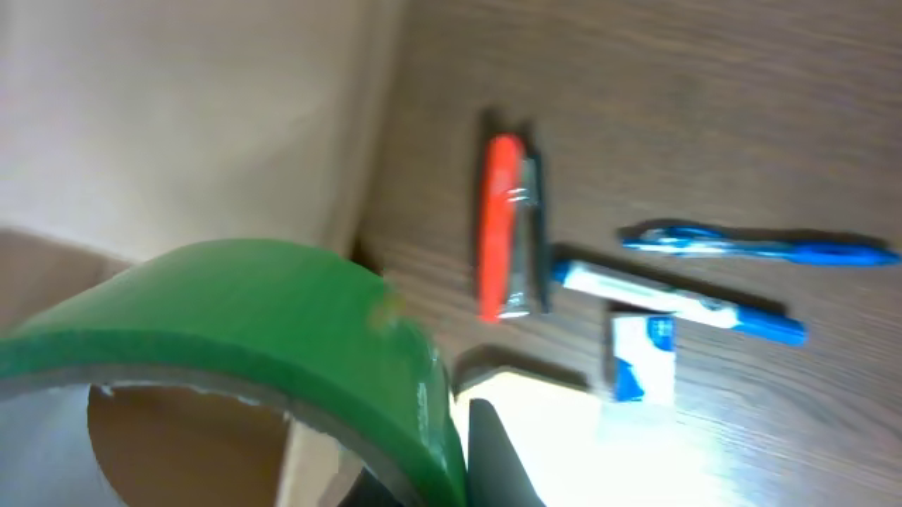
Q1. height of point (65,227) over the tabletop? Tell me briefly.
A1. It's 9.9 cm up.

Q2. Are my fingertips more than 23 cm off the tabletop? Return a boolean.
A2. false

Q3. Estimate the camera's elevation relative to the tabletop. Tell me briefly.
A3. It's 27.1 cm up.

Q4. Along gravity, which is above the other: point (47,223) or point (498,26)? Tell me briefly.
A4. It's point (47,223).

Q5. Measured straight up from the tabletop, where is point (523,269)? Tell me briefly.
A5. It's 1.5 cm up.

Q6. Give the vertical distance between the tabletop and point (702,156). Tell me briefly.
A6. It's 0.0 cm up.

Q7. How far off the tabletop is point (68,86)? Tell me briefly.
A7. Its height is 9.7 cm.

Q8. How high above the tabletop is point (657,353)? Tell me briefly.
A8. It's 1.5 cm up.

